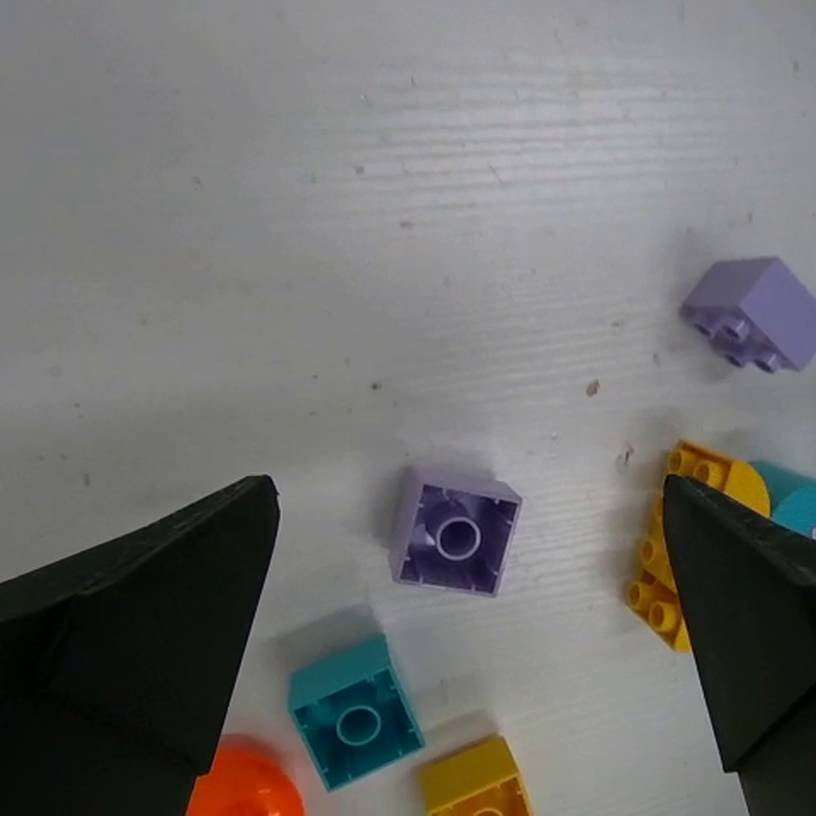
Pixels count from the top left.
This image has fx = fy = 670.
gripper axis vs the small lilac brick located at x=454, y=519: inside 0.7 in?
A: Yes
B: No

B

Depth to the small lilac brick located at x=454, y=519, please.
A: 3 in
B: 4 in
C: 13 in
D: 8 in

D

